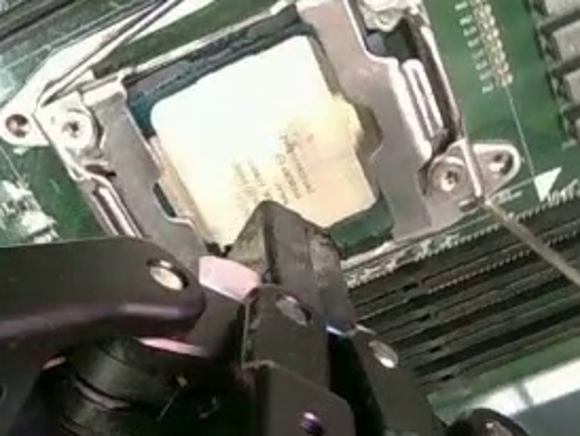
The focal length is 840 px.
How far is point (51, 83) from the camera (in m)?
0.180
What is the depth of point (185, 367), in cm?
11.1
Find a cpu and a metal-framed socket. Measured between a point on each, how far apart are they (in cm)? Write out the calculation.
Cpu: pixel (261, 144), depth ≈ 18.2 cm
Metal-framed socket: pixel (396, 73), depth ≈ 16.6 cm
Difference in the image plane ≈ 2.8 cm
Depth difference = 18.2 − 16.6 = 1.6 cm
Distance = √(difference in the image plane² + depth difference²) = √(2.8² + 1.6²) = 3.2 cm
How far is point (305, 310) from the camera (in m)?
0.127
